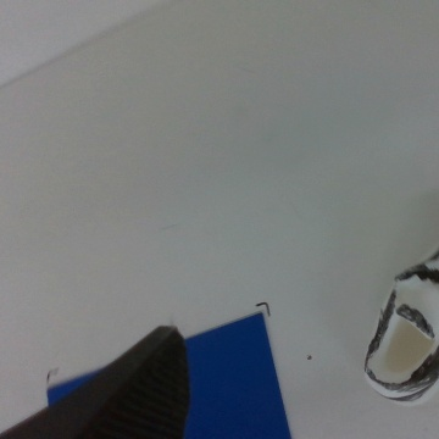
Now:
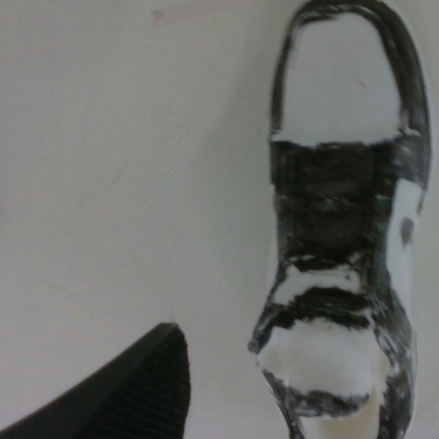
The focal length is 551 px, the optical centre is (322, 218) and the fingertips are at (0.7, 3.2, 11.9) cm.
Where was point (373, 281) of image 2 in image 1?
out of view
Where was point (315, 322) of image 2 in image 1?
[436, 284]
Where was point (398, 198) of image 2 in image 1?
out of view
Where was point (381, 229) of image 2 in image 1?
out of view
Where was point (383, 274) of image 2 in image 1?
out of view
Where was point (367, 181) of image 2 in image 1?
out of view
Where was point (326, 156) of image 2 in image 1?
out of view
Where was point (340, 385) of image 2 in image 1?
[429, 317]
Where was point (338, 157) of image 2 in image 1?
out of view
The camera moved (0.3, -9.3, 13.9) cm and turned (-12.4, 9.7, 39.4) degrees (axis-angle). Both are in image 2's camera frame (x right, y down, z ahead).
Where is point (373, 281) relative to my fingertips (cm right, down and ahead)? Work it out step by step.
Match in image 1: out of view, so can't triangulate
Depth by eye ≈ 17.6 cm
Right of the camera = (x - centre x) · depth / focal length = (373 - 322) · 17.6 / 551 = 1.6 cm
Down from the camera = (y - centre y) · depth / focal length = (281 - 218) · 17.6 / 551 = 2.0 cm
From the fingertips = (right, down, depth) - fingertips = (1.6, 2.0, 17.6) - (0.7, 3.2, 11.9) = (0.9, -1.2, 5.7) cm
Between the fingers? no
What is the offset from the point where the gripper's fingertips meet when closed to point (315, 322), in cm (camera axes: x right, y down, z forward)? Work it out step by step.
Match in image 1: (436, 284)
Lens distortion: small
With the camera's turn undone = (436, 284) rotated by (12.4, -9.7, -39.4) degrees = (325, 117)
Shift in y = 117 - 322 = -205 px
Pixels from centre = 117 - 218 = -101 px
Depth = (focal length · move down - pixels from centre · move ahead) / shift = (551 · (-9.3) - (-101) · 13.9) / (-205) = (-5124.3 - (-1403.9)) / (-205) = -3720.4 / (-205) = 18.1 cm
Right of the camera = (x - centre x) · depth / focal length = (315 - 322) · 18.1 / 551 = -0.2 cm
Down from the camera = (y - centre y) · depth / focal length = (322 - 218) · 18.1 / 551 = 3.4 cm
From the fingertips = (right, down, depth) - fingertips = (-0.2, 3.4, 18.1) - (0.7, 3.2, 11.9) = (-0.9, 0.2, 6.2) cm
Between the fingers? no
